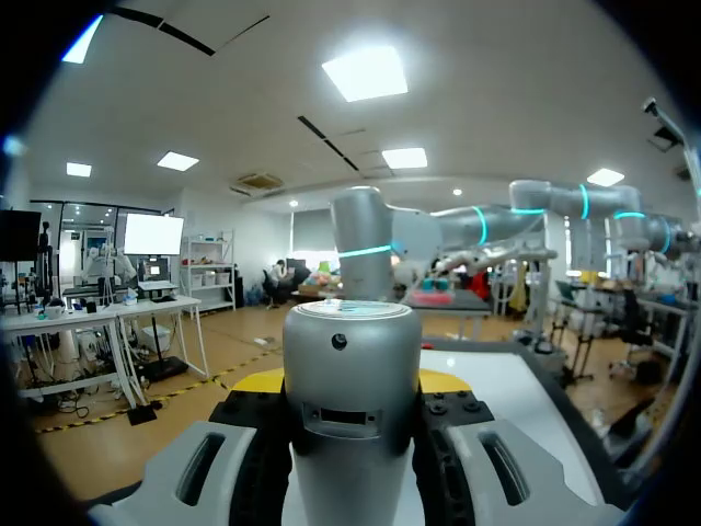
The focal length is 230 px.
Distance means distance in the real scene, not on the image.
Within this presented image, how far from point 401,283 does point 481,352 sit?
3.724 m

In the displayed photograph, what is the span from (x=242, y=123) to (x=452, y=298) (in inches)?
112.01

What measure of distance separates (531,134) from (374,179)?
281.1 centimetres

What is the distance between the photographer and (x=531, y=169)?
2677mm

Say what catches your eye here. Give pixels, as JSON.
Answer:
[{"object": "probe", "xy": [351, 362]}]

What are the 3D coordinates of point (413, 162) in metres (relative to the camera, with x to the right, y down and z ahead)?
(0.883, -1.657, 3.214)

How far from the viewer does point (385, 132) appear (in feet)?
8.048

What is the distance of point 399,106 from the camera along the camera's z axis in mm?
1918

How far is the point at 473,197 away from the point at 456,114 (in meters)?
2.825

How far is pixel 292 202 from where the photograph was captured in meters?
5.106

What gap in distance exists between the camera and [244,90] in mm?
1488

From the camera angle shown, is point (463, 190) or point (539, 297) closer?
point (539, 297)

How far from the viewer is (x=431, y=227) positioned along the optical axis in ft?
1.398

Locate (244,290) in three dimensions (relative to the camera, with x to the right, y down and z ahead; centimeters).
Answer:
(-265.5, 48.3, 510.3)

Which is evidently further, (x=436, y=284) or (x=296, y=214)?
(x=296, y=214)

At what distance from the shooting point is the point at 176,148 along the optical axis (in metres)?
2.168

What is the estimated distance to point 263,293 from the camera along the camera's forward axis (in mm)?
5559

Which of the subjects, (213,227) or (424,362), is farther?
(213,227)
